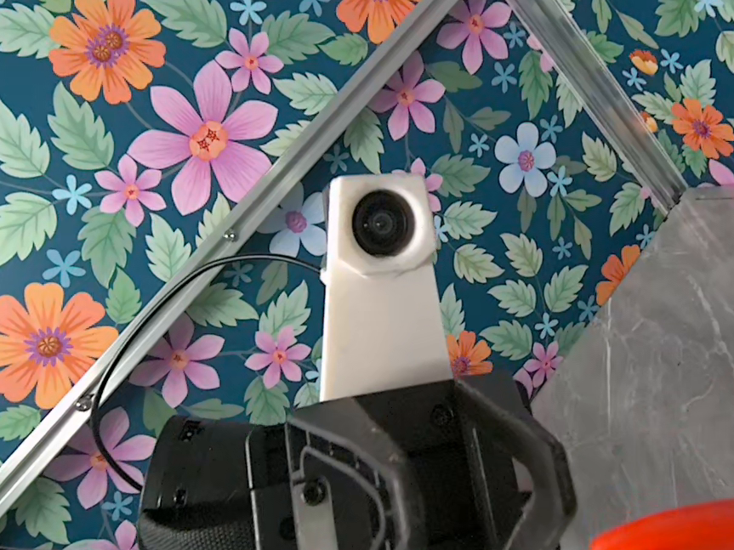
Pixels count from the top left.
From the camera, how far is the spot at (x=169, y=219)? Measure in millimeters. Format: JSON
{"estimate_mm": 667}
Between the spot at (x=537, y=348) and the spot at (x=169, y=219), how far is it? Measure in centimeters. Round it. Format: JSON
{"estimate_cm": 48}
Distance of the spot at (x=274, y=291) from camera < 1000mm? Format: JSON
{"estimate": true}
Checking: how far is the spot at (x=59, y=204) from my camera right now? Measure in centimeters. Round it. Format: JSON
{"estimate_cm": 65}
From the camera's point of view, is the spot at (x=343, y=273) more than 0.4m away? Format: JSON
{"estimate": false}
